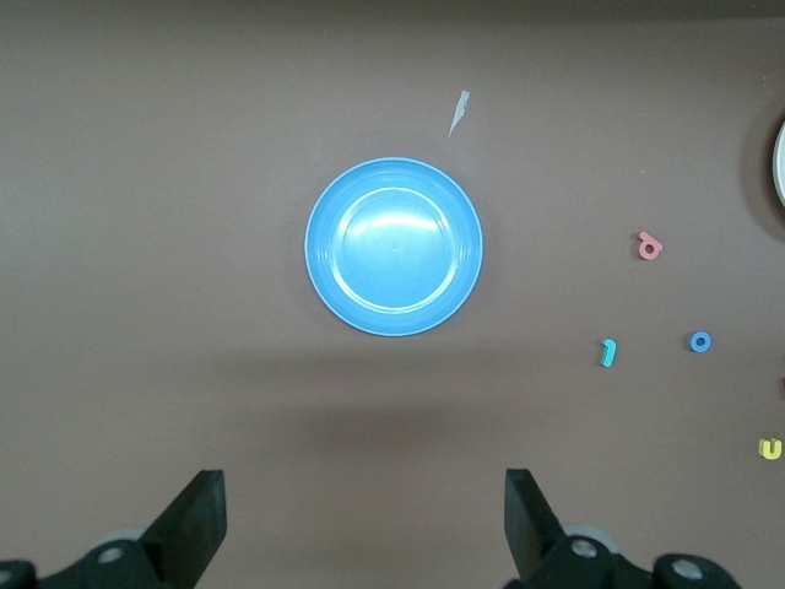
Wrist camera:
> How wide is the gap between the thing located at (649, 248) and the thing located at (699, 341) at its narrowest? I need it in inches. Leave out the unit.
4
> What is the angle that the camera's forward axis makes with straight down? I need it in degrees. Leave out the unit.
4
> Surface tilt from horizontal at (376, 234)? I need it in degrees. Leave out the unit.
2
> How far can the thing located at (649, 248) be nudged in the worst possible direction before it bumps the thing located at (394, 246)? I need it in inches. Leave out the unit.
7
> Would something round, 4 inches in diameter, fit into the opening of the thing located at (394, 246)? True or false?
True.
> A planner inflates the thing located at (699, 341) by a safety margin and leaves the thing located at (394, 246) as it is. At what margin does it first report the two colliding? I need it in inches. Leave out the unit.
11
